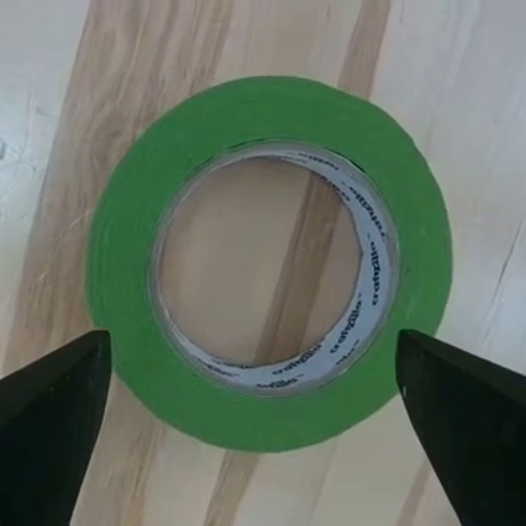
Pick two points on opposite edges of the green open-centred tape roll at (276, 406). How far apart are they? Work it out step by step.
Physical size ≈ 13.2 cm
Edges: (184, 431), (351, 97)
Size in pixels = sqrt((351 - 184)^2 + (431 - 97)^2) = 373 px
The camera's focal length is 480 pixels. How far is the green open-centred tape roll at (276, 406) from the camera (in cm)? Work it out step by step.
Distance from the camera = focal length * physical size / size in pixels = 480 * 13.2 / 373 = 17.0 cm
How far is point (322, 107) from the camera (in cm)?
15.8
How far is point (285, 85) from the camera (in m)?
0.15
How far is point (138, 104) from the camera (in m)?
0.17
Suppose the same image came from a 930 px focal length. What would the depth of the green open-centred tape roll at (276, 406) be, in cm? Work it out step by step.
Distance from the camera = focal length * physical size / size in pixels = 930 * 13.2 / 373 = 32.9 cm
